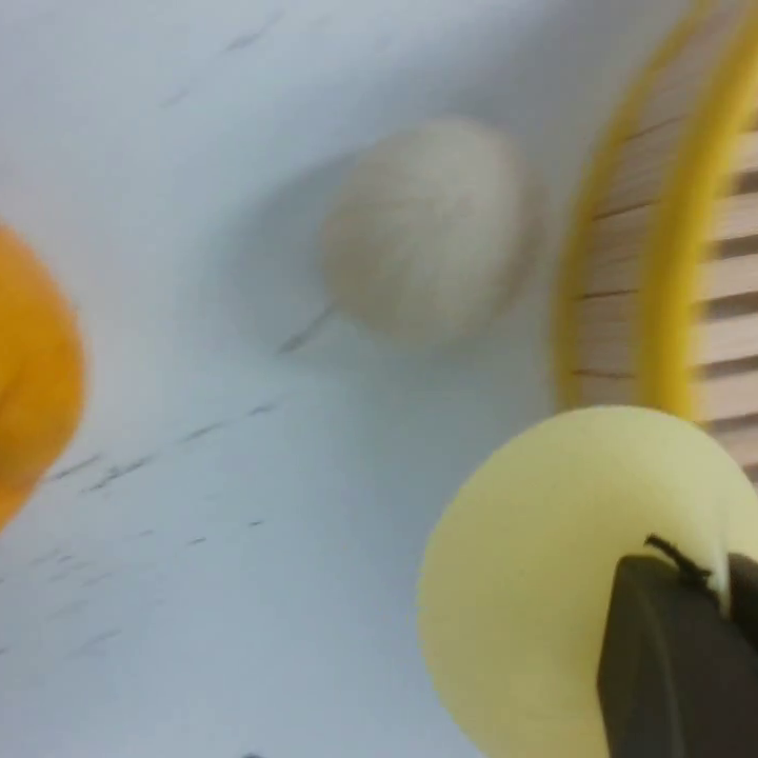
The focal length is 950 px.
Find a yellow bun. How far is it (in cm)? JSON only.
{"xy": [614, 477], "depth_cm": 11.3}
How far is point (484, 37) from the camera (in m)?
0.237
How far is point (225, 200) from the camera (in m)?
0.237
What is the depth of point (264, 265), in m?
0.240
